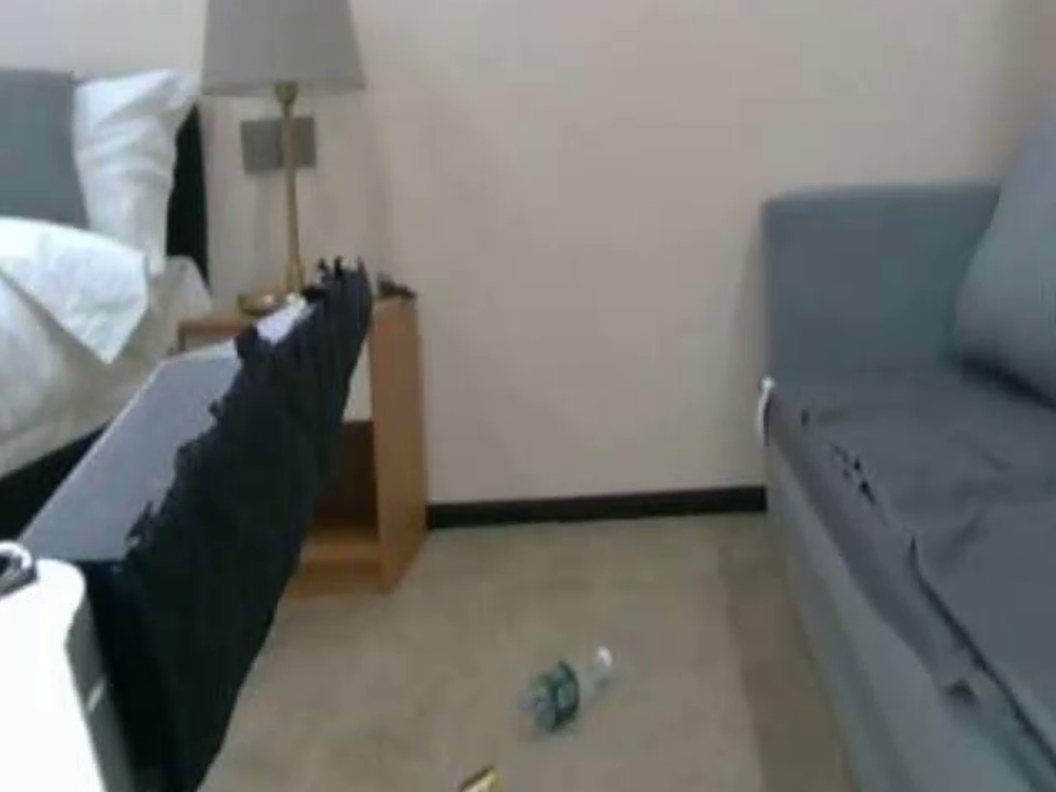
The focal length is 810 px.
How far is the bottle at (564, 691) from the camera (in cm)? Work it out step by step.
True size ≈ 15.9 cm
Edges: (529, 714), (612, 661)
Size in pixels = √((612 − 529)² + (714 − 661)²) = 98 px
Distance = focal length × true size ÷ size in pixels = 810 × 15.9 ÷ 98 = 131.4 cm
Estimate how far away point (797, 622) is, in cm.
143.3
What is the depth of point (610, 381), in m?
1.934
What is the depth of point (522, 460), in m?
1.942
